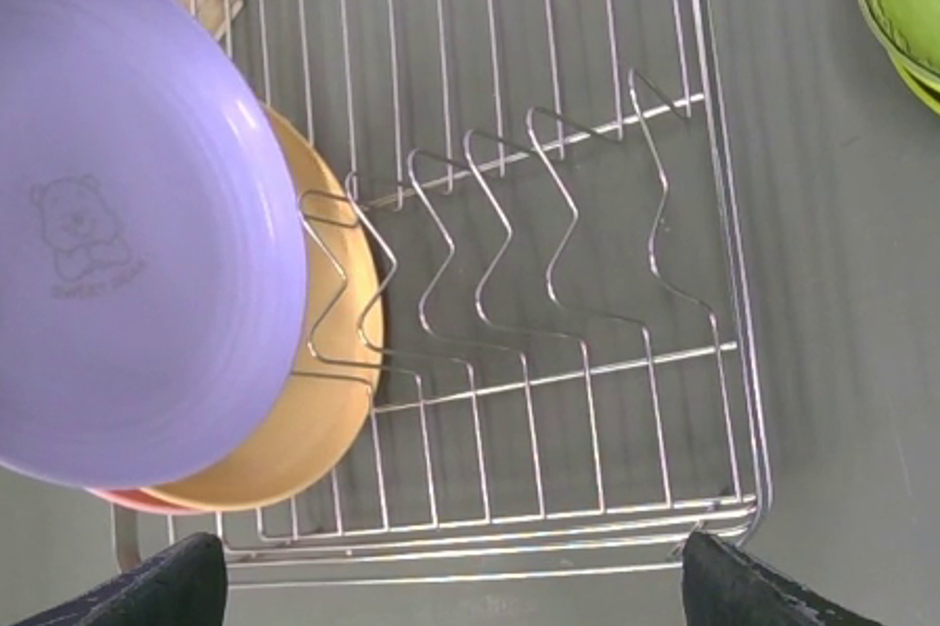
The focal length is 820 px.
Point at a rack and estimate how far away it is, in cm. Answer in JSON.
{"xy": [503, 86], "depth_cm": 42.6}
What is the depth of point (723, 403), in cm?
36.4
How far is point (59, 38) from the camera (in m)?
0.294
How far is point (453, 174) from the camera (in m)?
0.437
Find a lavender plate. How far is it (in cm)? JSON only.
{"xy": [5, 65], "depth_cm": 28.3}
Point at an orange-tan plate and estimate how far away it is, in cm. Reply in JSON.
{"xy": [317, 419], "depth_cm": 40.8}
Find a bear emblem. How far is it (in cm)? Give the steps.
Position in the image: (80, 227)
Endpoints: (65, 178), (96, 272)
Span in pixels = √((96 − 65)² + (272 − 178)²) = 99 px
Actual span ≈ 3.6 cm
Depth = focal length × actual span / span in pixels = 820 × 3.6 / 99 = 29.8 cm
